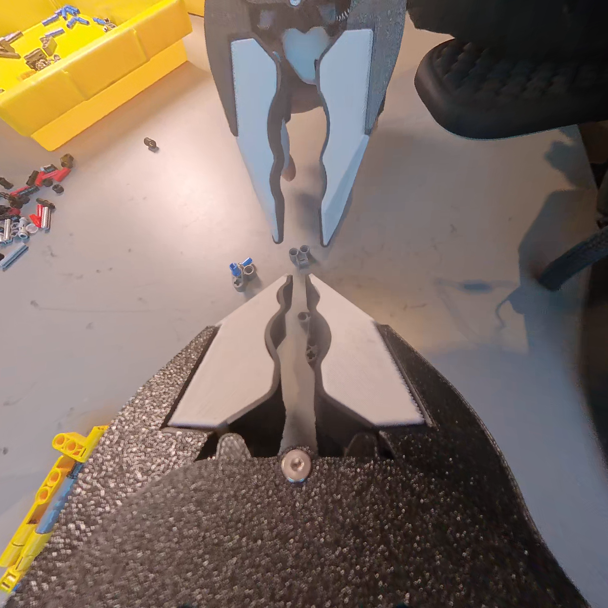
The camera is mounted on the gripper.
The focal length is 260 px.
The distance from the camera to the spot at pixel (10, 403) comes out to 6in.
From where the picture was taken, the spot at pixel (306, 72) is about 6in away.
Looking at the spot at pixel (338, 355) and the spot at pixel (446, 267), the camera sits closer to the spot at pixel (338, 355).
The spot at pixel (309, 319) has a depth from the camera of 7in.
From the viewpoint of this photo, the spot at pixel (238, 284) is 7in away.
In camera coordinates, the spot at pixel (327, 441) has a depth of 6in.
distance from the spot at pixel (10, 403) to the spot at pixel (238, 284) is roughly 6in
